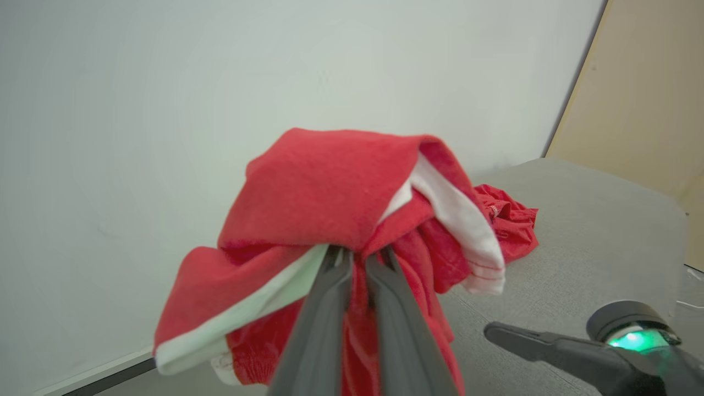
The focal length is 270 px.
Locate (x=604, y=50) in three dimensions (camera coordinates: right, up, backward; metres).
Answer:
(1.085, 0.684, -1.082)

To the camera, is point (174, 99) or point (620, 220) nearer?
point (174, 99)

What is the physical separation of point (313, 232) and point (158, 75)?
0.454 metres

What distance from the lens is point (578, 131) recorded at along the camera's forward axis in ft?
4.054

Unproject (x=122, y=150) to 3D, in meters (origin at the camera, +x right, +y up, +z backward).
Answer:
(-0.352, 0.091, -0.402)

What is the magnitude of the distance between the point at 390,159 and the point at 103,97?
47.3cm

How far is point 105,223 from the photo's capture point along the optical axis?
0.428 meters

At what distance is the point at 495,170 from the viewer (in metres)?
1.201

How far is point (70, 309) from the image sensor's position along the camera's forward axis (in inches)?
17.55

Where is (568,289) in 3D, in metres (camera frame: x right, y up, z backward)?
(0.357, -0.131, -0.428)

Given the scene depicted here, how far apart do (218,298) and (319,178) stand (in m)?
0.061

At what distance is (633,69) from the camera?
1.015m

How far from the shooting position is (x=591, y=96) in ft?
3.814

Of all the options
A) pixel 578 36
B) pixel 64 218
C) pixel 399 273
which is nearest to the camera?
pixel 399 273

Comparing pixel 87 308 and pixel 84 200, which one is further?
pixel 87 308

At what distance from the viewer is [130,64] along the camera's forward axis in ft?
1.198

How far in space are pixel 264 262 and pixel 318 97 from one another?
52.6 cm

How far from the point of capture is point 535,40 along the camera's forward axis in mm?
930

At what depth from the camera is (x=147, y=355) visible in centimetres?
56.7

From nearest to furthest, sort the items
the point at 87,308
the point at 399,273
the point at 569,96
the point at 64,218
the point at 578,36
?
the point at 399,273
the point at 64,218
the point at 87,308
the point at 578,36
the point at 569,96

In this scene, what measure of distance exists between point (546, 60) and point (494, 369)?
1.204m

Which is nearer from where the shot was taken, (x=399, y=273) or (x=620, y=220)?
(x=399, y=273)

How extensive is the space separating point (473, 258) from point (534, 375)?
1.188 feet
